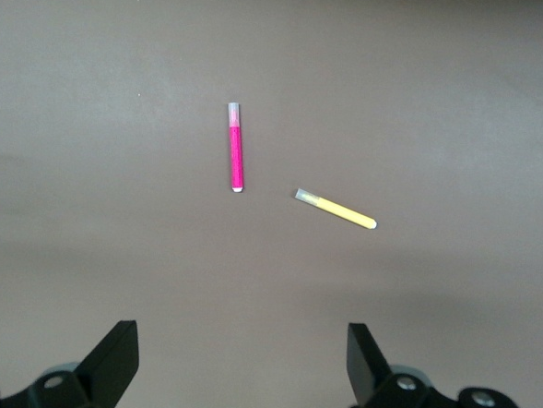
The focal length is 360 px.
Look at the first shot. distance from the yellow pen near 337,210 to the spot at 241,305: 8.6 in
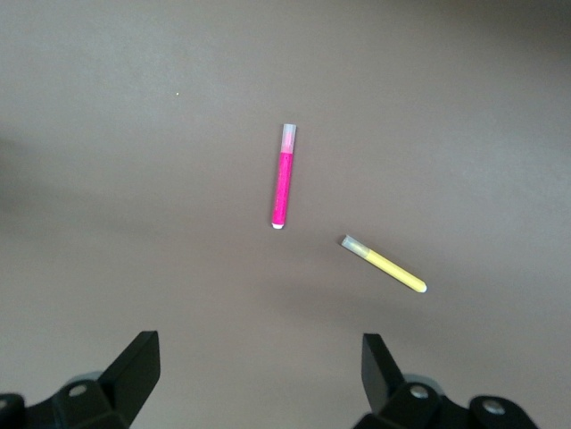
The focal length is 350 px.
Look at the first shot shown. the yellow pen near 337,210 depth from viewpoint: 21.9 in
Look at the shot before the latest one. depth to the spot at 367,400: 4.4 in
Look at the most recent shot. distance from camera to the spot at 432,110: 17.1 in
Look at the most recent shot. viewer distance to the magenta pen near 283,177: 17.3 in
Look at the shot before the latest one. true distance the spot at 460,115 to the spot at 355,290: 12.4 in
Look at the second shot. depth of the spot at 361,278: 18.7 in
